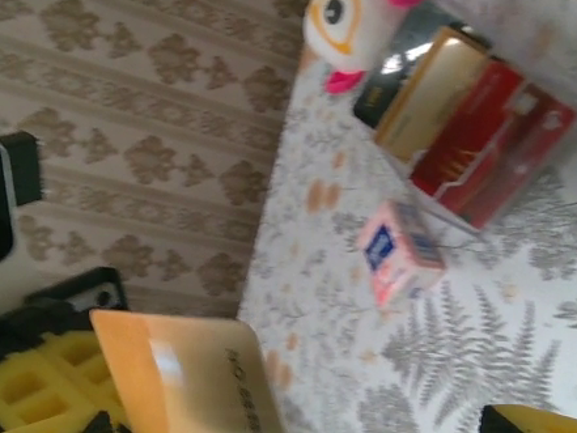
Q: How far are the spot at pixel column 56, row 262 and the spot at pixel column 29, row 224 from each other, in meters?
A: 0.061 m
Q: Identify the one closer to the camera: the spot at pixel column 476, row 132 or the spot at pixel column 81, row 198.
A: the spot at pixel column 476, row 132
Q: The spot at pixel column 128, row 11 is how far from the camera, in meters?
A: 0.678 m
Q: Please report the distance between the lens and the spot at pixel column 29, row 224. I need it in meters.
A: 0.666 m
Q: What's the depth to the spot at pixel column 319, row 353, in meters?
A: 0.496 m
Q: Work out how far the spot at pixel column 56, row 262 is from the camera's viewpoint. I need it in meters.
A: 0.684 m
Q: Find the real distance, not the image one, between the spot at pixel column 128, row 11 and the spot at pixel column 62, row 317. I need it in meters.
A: 0.614 m
